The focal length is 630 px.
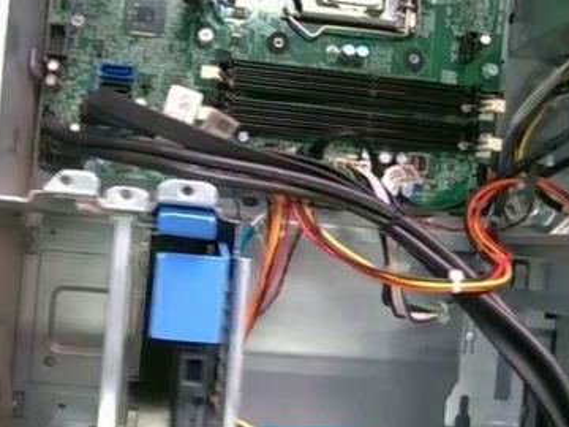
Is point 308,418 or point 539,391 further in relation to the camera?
point 308,418

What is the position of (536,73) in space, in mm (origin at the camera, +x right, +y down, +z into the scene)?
(143, -79, 371)

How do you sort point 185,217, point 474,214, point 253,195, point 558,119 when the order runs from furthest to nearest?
point 558,119
point 474,214
point 253,195
point 185,217

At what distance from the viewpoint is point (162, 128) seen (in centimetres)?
25.6

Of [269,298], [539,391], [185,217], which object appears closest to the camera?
[185,217]

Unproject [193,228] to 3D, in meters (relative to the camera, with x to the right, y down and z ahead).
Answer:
(-0.027, 0.004, 0.182)

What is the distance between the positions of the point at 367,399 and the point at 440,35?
205mm

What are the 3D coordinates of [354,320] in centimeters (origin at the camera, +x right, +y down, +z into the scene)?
(3.9, 6.0, 35.4)

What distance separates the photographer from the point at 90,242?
1.070ft

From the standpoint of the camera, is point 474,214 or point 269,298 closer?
point 474,214

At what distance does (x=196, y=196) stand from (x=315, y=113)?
0.159 metres

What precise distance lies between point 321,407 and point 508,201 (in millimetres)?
148

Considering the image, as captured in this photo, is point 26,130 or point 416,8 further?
point 416,8

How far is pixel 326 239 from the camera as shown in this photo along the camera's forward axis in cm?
27.0

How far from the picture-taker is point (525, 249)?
0.313m

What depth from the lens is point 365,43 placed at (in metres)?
0.344

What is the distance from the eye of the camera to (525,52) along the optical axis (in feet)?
1.199

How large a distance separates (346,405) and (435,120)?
163 millimetres

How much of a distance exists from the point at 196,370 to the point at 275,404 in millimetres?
165

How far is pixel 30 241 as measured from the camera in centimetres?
32.1

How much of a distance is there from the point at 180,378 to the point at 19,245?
0.162 m

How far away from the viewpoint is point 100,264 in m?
0.327

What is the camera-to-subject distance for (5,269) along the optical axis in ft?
0.922
